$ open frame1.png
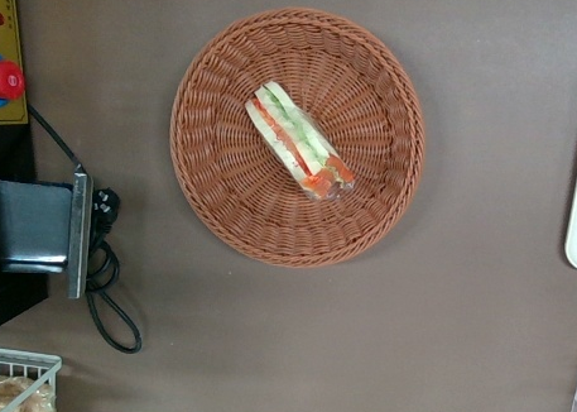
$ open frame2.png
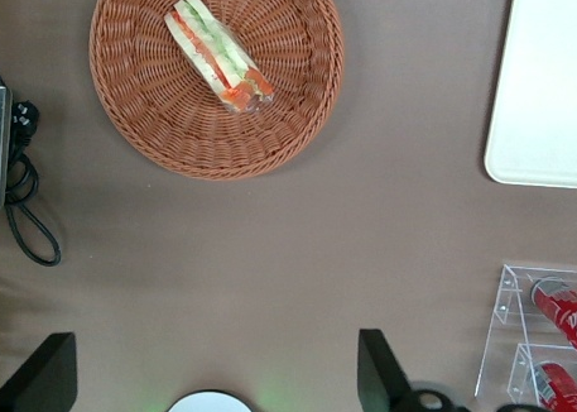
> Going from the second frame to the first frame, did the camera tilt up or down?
Up.
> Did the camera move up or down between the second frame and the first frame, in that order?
Up.
